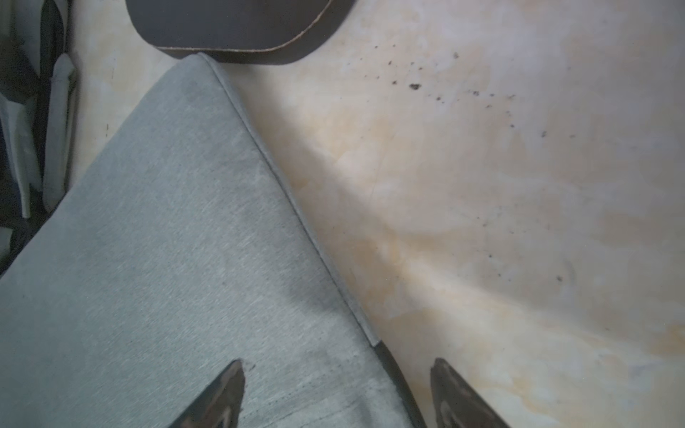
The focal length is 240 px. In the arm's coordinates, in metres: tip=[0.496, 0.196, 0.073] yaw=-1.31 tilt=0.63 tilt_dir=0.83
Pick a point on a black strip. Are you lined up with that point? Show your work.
Black strip: pixel (393, 373)
Where the gripper would land if it went straight down: (357, 337)
Offset right in the picture ≈ 0.016 m
Offset up in the picture ≈ -0.014 m
Picture right, in the arm's axes = (cos(yaw), sin(yaw)) = (cos(-1.31), sin(-1.31)) = (0.258, -0.966)
Picture up, in the arm's axes = (-sin(yaw), cos(yaw)) = (0.966, 0.258)
Move = offset right · picture right + offset up · picture up = 0.016 · (0.258, -0.966) + (-0.014) · (0.966, 0.258) = (-0.009, -0.019) m
Goal = tip + move = (0.496, 0.196) + (-0.009, -0.019) = (0.487, 0.177) m
Distance to move = √((-0.009)² + (-0.019)²) = 0.021 m
Lined up (within 0.02 m)? 0.021 ≥ 0.02, so no
